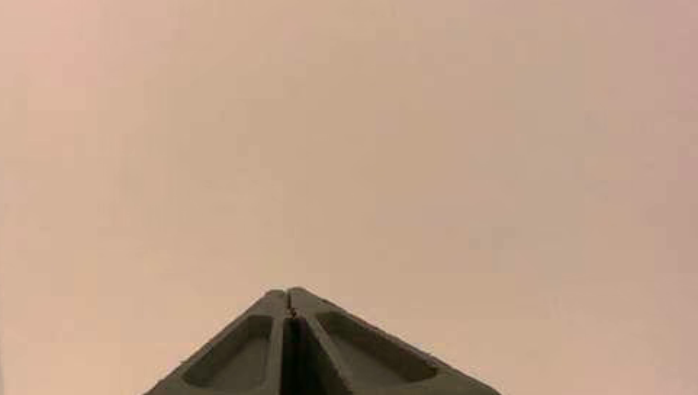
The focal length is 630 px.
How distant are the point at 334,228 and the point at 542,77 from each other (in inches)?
9.09

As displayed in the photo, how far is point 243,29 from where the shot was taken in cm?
55.0

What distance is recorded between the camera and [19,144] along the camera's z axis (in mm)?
550

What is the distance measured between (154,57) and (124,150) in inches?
3.59

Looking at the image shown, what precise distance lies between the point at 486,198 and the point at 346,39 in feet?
0.661

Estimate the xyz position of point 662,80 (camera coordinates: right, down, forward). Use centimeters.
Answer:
(27.7, -10.5, 61.6)

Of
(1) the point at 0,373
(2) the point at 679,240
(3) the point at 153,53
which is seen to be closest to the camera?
(3) the point at 153,53

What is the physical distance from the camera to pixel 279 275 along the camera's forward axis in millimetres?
621

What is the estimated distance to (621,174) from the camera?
25.07 inches

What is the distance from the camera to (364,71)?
1.882ft

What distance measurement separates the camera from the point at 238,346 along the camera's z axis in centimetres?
10.3

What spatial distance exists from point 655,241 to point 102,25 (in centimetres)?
56.2

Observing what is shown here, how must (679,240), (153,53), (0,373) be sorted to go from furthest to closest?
(679,240) → (0,373) → (153,53)

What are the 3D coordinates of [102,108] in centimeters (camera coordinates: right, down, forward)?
(-22.6, -8.3, 55.1)

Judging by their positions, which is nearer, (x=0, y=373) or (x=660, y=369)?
(x=0, y=373)

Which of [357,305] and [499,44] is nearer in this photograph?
[499,44]

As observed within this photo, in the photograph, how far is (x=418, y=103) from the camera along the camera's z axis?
58.8cm

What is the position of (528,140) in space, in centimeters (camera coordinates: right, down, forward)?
(16.2, -5.3, 61.4)

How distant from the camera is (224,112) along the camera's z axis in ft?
1.863

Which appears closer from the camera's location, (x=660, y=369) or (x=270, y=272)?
(x=270, y=272)

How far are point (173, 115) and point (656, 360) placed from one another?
554 millimetres

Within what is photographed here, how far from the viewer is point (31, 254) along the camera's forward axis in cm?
58.1

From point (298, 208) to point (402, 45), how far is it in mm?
176
